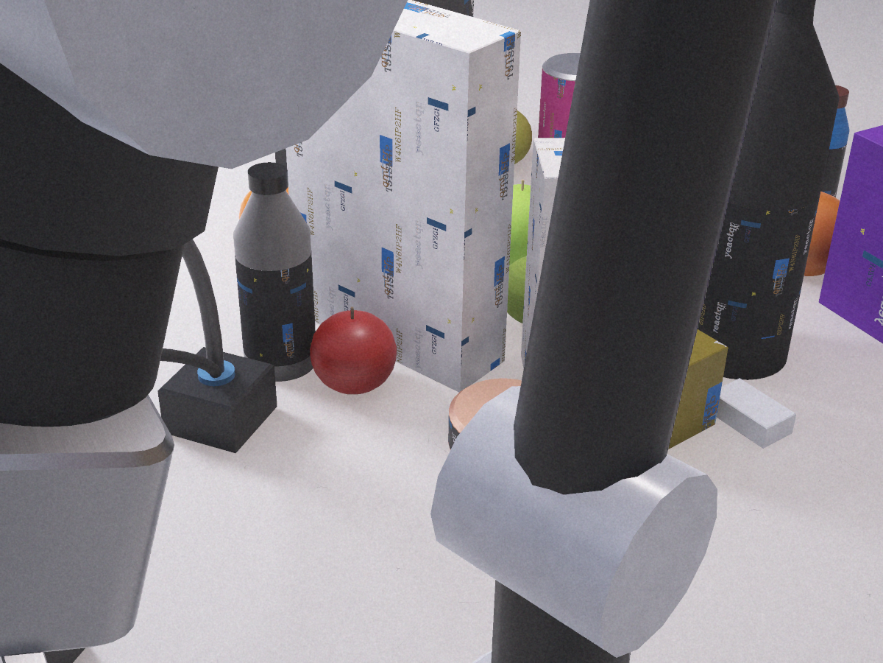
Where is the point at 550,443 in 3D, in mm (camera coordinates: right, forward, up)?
(48, 546, -50)

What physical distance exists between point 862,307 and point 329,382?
46.8 cm

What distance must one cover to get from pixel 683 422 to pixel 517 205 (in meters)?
0.286

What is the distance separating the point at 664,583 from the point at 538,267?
1.235ft

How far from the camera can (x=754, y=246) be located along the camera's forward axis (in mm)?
943

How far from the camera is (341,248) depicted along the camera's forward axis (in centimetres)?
100.8

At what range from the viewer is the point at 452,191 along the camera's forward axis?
0.898 metres

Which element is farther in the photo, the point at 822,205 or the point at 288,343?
the point at 822,205

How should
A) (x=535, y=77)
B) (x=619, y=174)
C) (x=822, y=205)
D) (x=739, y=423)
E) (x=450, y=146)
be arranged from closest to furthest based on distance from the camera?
1. (x=619, y=174)
2. (x=450, y=146)
3. (x=739, y=423)
4. (x=822, y=205)
5. (x=535, y=77)

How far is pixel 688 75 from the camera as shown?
1.530ft

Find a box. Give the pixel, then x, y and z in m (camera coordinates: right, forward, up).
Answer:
[420,194], at (-0.016, 0.921, 0.103)

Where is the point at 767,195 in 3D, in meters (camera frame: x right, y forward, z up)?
(0.243, 0.919, 0.101)

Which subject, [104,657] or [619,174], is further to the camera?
[104,657]

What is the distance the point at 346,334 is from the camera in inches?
37.39

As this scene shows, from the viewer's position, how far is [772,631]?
77.7 cm

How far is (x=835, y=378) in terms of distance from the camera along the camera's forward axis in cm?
101.3

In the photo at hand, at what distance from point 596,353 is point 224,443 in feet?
1.519

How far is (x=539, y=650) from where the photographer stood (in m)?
0.600
